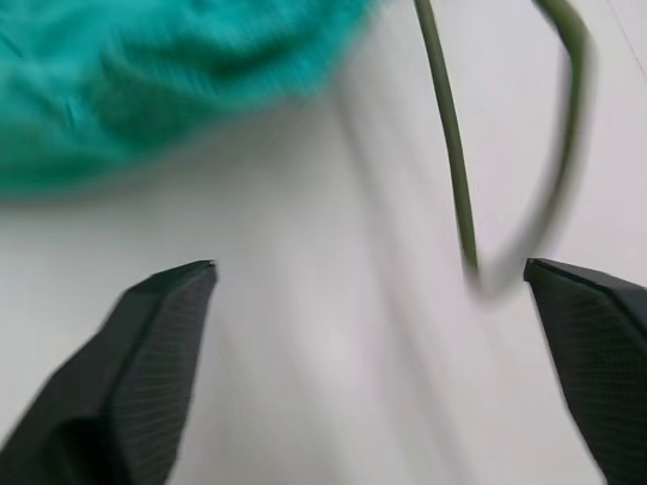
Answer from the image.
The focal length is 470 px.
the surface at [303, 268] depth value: 16.9cm
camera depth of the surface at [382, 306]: 17.8cm
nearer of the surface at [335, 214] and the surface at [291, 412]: the surface at [291, 412]
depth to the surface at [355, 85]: 19.5cm
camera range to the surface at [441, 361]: 18.2cm
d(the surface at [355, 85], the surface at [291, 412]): 13.0cm
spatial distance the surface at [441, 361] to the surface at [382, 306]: 3.2cm
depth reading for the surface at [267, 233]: 16.5cm
